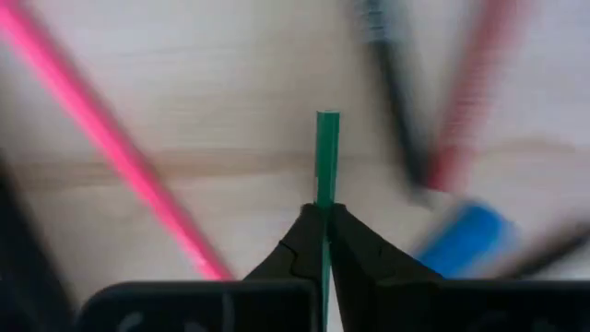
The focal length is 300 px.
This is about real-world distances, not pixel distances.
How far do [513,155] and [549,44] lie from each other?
0.136 ft

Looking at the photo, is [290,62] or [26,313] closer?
[290,62]

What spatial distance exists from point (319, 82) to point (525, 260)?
131 millimetres

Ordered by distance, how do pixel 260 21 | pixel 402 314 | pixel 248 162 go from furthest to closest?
pixel 248 162
pixel 260 21
pixel 402 314

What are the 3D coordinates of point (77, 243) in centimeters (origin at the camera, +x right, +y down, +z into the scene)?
(-9.8, 3.3, 13.2)

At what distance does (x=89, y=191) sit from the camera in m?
0.122

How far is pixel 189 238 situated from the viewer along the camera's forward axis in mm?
132

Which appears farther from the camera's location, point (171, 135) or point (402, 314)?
point (171, 135)

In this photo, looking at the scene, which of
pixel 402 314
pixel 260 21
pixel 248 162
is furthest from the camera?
pixel 248 162

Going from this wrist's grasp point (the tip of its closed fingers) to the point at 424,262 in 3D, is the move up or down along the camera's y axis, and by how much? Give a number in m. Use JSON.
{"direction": "down", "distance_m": 0.025}

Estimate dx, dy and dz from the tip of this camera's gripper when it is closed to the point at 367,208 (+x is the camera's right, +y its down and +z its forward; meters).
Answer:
(0.020, -0.002, 0.019)

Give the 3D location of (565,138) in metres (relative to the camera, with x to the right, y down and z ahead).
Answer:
(0.107, -0.012, 0.117)

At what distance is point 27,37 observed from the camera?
97mm

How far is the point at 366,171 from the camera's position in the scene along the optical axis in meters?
0.121

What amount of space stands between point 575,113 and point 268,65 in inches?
4.65

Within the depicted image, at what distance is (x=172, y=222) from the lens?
0.129m

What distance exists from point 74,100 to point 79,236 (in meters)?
0.062

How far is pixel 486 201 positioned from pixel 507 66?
5.6 centimetres

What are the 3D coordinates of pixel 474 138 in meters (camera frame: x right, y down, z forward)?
(0.070, -0.012, 0.116)

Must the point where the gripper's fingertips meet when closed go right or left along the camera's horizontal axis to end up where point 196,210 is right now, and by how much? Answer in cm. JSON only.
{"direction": "left", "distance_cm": 5.3}

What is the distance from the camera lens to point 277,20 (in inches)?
3.86

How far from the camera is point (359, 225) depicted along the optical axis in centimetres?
8.7

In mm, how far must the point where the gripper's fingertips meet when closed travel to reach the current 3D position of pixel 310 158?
25

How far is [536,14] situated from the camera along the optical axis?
9.9 centimetres

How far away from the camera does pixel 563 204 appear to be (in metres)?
0.130

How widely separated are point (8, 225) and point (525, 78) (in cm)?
20.9

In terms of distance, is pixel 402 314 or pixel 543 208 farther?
pixel 543 208
